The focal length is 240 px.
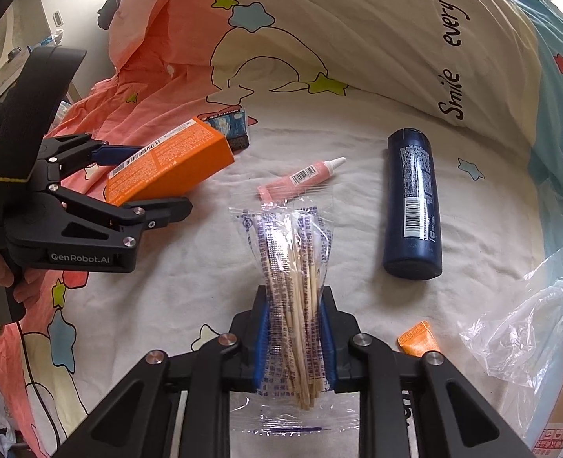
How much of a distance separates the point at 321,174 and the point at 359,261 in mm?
74

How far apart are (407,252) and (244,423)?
14.3cm

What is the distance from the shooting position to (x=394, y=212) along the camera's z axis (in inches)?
5.98

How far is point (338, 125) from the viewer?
23.2 cm

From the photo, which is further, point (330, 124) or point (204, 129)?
point (330, 124)

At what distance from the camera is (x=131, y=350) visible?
0.134 metres

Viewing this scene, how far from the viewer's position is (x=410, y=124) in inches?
8.95

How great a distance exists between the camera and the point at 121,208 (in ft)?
0.390

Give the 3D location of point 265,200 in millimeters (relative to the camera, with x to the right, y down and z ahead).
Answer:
(-12, -22, 187)

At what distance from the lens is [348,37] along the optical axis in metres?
0.204

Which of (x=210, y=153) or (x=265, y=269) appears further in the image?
(x=210, y=153)

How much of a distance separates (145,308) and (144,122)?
25.8cm

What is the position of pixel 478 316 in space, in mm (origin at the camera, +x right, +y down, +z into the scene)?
(137, 61, 119)

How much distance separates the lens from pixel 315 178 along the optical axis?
0.603 feet

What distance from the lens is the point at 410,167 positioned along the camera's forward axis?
161 millimetres

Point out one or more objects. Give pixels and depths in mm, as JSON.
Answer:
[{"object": "navy bottle", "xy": [411, 204], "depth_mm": 144}]

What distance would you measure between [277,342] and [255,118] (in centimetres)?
23.3

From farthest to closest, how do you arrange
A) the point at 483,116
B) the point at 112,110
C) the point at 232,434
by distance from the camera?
the point at 112,110 → the point at 483,116 → the point at 232,434
